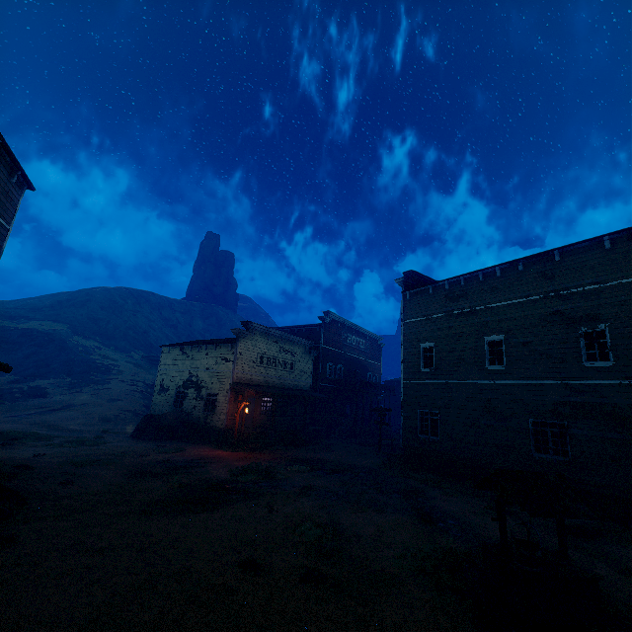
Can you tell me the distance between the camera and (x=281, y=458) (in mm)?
18469

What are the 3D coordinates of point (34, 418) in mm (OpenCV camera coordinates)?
(-23211, 8414, 26016)

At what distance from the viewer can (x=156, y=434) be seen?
2178 centimetres

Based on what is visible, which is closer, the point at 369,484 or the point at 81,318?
the point at 369,484

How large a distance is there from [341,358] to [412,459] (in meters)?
18.1

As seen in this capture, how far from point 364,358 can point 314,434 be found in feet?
52.9

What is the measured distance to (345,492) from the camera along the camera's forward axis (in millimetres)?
12570

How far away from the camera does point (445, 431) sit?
1748 centimetres

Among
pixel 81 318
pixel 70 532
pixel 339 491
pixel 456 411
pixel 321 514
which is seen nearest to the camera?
pixel 70 532

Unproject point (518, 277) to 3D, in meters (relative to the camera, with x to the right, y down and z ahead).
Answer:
(10.31, -1.93, 16.05)

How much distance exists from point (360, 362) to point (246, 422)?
1752 cm

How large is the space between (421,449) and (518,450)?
534 centimetres

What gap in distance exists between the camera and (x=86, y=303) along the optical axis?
59562mm

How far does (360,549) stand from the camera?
7.61 meters

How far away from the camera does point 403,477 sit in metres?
16.1

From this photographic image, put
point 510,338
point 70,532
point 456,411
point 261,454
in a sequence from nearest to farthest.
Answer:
1. point 70,532
2. point 510,338
3. point 456,411
4. point 261,454

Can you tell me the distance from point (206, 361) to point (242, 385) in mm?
4582

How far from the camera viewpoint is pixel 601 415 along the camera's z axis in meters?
12.5

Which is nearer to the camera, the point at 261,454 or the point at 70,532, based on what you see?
the point at 70,532

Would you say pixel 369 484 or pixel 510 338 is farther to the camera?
pixel 510 338

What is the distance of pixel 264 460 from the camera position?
57.5ft

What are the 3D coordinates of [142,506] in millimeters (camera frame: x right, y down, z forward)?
(-5133, 5630, 9359)

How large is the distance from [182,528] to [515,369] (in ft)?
49.9
